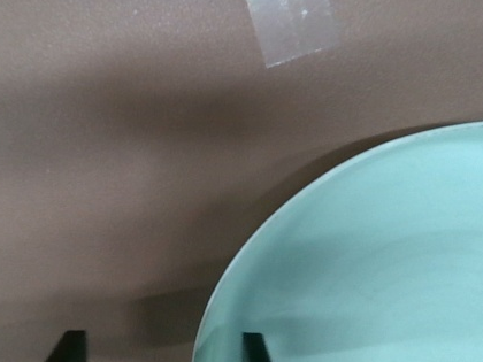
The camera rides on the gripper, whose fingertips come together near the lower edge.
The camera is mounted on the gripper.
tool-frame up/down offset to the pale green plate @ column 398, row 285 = 0.027 meters up
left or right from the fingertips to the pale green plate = Right
